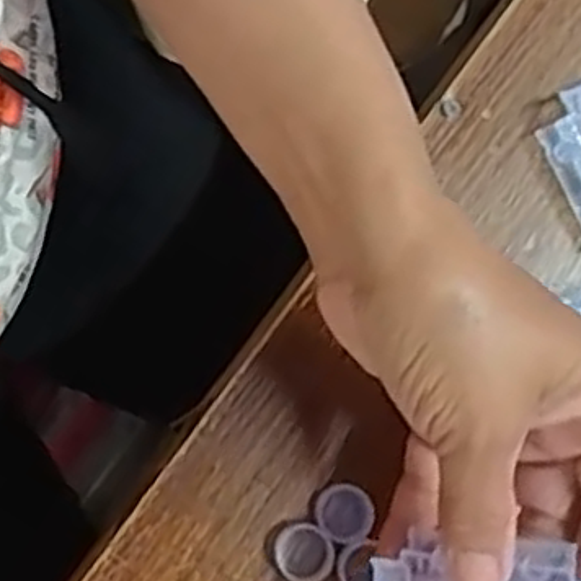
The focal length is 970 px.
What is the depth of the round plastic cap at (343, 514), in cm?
34.7
